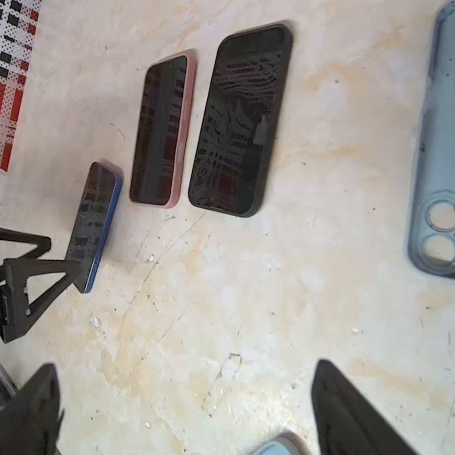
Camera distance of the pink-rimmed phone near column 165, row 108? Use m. It's about 0.367 meters away.
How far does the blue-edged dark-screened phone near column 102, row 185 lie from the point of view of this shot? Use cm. I'd estimate 42.9 centimeters.
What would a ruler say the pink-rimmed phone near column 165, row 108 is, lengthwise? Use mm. Best guess, 147 millimeters.
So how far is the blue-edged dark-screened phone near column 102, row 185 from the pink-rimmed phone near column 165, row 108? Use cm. I get 12.5 centimeters.
